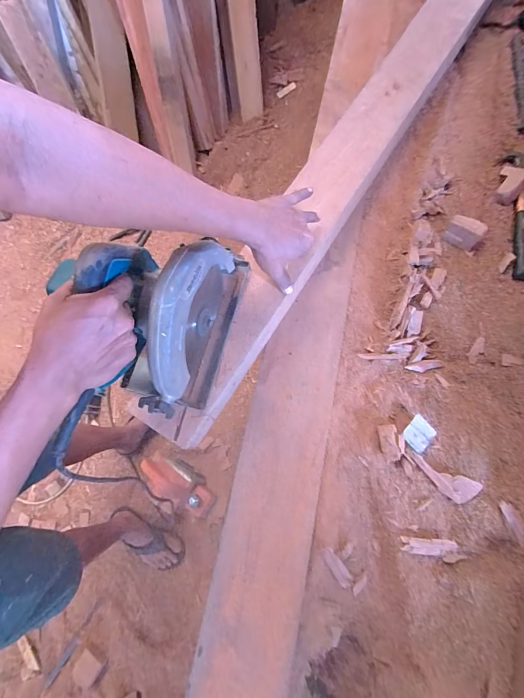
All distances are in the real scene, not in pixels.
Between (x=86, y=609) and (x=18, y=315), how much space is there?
131.2 centimetres

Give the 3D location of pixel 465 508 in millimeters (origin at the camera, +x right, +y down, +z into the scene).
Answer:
(287, 225, 475)

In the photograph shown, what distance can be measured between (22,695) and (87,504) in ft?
1.967

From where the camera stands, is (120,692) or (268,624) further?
(120,692)

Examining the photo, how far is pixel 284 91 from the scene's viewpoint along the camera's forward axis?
1.866 meters

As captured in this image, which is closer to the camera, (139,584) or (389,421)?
(389,421)

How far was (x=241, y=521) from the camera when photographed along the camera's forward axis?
0.482 m

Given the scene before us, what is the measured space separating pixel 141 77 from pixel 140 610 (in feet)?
6.957

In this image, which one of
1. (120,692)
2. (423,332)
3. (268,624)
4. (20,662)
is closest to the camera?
(268,624)

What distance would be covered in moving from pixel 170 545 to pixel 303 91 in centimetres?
226.1

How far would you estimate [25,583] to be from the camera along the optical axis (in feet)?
1.766

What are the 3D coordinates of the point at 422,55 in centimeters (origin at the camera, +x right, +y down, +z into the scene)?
(33.6, -61.5, 70.3)

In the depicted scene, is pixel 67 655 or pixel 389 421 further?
pixel 67 655

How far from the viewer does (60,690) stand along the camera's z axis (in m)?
1.068

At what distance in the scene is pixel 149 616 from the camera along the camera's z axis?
1048mm

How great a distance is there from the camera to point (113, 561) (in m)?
1.107

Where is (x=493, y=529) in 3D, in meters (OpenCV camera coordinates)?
(0.319, 0.249, 0.463)

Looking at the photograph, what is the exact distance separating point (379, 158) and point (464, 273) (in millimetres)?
259

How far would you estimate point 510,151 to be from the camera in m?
0.683

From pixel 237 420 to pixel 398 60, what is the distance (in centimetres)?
109.2

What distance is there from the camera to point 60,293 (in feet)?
1.108

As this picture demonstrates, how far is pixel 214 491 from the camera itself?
45.29 inches

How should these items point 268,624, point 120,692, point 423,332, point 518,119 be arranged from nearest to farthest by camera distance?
point 268,624 < point 423,332 < point 518,119 < point 120,692
